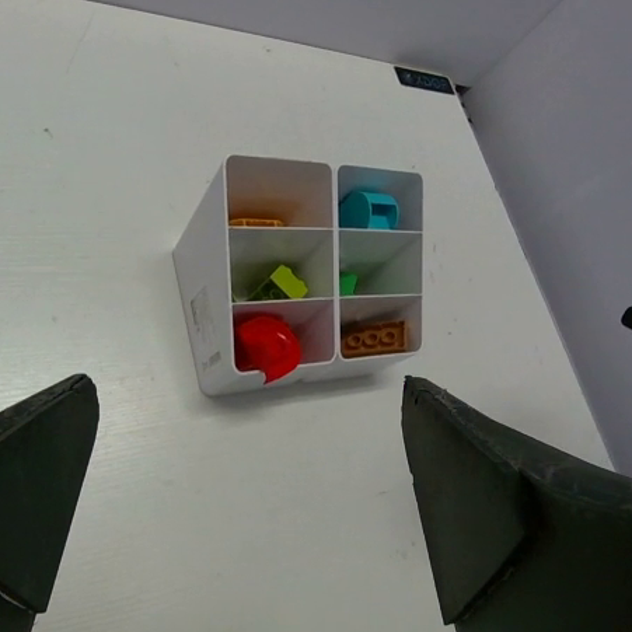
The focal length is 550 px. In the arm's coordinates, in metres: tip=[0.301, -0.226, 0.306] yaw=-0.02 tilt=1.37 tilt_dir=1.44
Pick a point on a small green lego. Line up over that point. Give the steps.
Small green lego: at (351, 279)
Where the gripper would land: (66, 516)
Offset right in the picture ≈ 0.211 m
Offset up in the picture ≈ 0.216 m
Picture right, in the arm's axes = (cos(yaw), sin(yaw)) = (cos(-0.02), sin(-0.02)) = (1.000, -0.020)
Picture up, in the arm's axes = (-sin(yaw), cos(yaw)) = (0.020, 1.000)
Move = offset right · picture right + offset up · picture up = 0.211 · (1.000, -0.020) + 0.216 · (0.020, 1.000) = (0.215, 0.212) m
Target = tip + move = (0.301, -0.226) + (0.215, 0.212) = (0.516, -0.014) m
Length of the move = √(0.215² + 0.212²) = 0.302 m
Lined up to begin with (within 0.02 m)? 0.302 ≥ 0.02, so no
